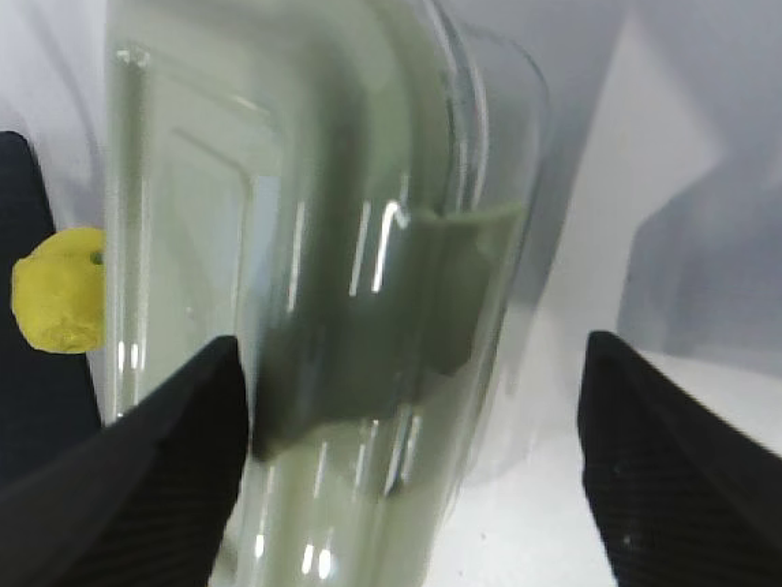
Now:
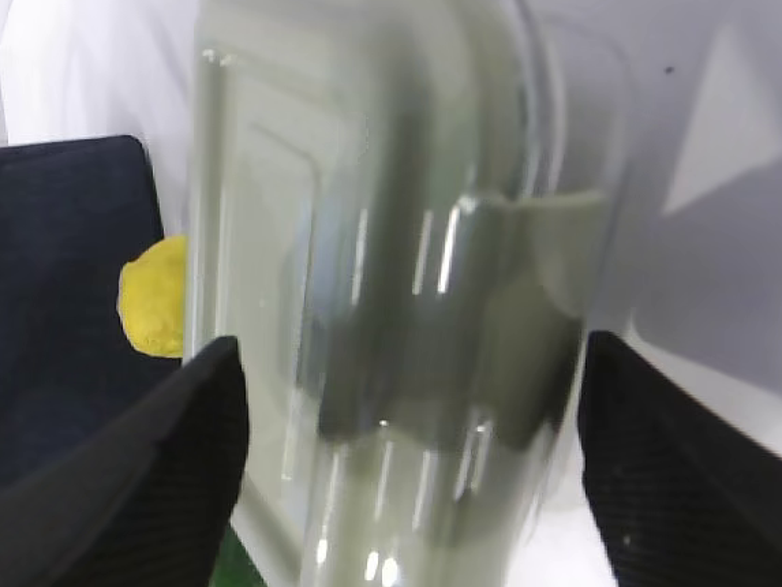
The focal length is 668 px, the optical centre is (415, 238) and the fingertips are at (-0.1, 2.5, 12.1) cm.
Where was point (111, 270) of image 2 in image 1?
[1, 271]
